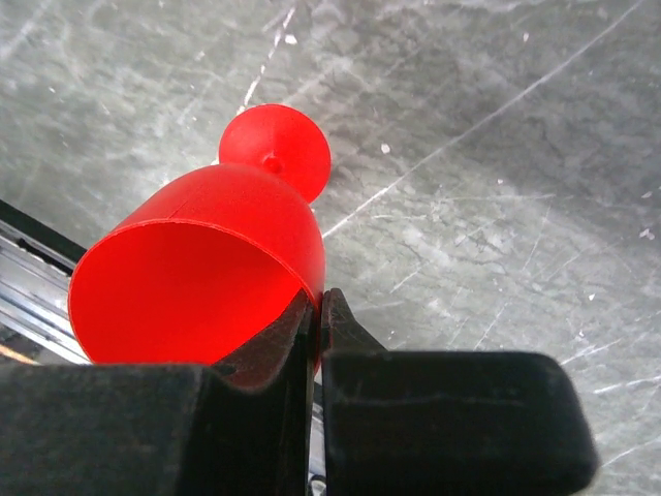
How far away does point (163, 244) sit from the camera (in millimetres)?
175

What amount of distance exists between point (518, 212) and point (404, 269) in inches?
4.21

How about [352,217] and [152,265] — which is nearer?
[152,265]

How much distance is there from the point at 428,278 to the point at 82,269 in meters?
0.28

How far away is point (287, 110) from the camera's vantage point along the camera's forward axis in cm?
25.4

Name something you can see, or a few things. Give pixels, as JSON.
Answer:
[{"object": "red glass", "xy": [207, 238]}]

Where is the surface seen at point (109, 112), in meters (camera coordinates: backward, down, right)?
(-0.342, -0.113, -0.194)

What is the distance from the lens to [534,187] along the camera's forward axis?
0.33 m

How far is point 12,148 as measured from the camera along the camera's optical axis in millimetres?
358

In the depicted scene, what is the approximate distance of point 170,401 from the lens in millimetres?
32

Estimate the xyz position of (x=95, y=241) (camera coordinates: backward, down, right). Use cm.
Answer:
(-37.7, -0.4, -22.7)

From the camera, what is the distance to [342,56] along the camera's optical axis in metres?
0.32

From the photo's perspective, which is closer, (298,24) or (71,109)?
(298,24)

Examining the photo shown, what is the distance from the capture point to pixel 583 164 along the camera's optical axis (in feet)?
1.06

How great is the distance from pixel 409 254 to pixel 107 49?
0.30 meters

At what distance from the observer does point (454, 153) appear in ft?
1.08

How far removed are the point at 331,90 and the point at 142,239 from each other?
214 millimetres

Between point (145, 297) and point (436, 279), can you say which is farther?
point (436, 279)
